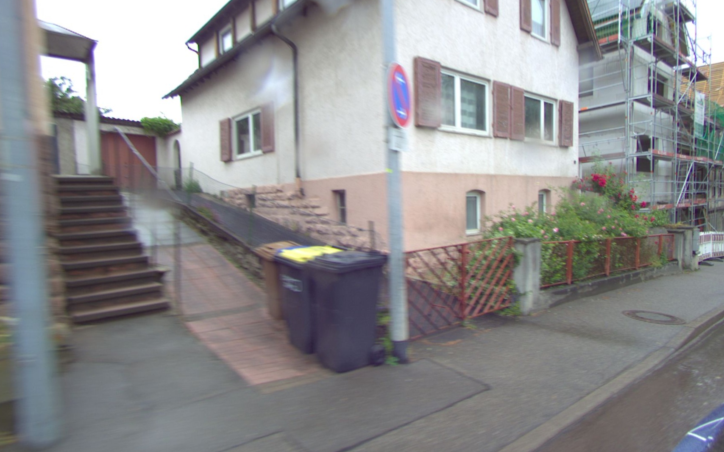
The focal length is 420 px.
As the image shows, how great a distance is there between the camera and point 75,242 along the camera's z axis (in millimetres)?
5939

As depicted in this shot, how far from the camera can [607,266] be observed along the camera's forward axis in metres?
8.50

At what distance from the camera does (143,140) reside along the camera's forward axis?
56.6 feet

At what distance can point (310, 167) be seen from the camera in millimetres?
9865

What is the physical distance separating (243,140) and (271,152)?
8.76 ft

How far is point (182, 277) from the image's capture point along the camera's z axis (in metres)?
6.38

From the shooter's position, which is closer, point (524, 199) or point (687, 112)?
point (524, 199)

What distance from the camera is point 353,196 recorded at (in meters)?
8.68

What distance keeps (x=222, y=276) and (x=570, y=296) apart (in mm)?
5656

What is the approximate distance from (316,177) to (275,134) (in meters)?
2.20

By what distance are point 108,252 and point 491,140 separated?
26.0 ft

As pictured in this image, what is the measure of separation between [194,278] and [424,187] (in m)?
4.50

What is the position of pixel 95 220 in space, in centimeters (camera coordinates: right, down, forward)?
(-398, -8, 629)

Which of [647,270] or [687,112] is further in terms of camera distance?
[687,112]

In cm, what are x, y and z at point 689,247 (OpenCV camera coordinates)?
(991, 61, 1272)

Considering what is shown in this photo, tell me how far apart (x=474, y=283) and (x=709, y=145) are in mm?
21629

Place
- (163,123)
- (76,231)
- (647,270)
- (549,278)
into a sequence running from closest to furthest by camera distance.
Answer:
(76,231) → (549,278) → (647,270) → (163,123)

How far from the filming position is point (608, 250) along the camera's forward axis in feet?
27.2

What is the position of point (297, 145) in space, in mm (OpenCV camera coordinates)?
(-1522, -1853, 9984)

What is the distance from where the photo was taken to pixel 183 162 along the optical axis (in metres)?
16.5

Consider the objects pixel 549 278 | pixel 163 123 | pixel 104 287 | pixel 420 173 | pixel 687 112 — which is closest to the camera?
pixel 104 287

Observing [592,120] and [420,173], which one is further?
[592,120]

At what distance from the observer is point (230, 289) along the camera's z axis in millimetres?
6180
